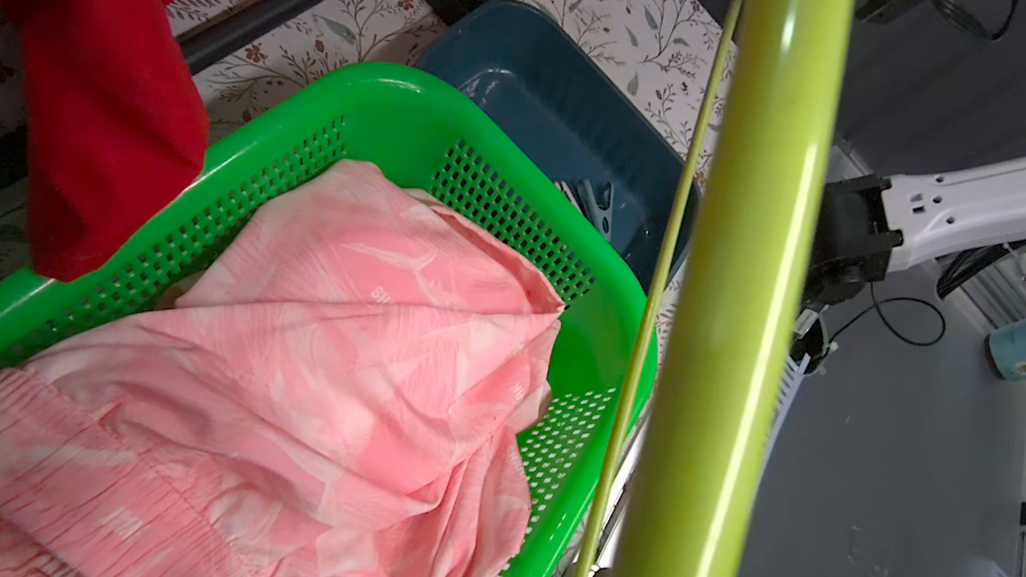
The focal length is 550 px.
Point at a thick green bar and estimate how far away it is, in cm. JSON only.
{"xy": [742, 306], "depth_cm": 5.9}
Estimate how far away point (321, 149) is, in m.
0.34
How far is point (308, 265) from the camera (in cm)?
29.6
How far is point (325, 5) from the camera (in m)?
0.44
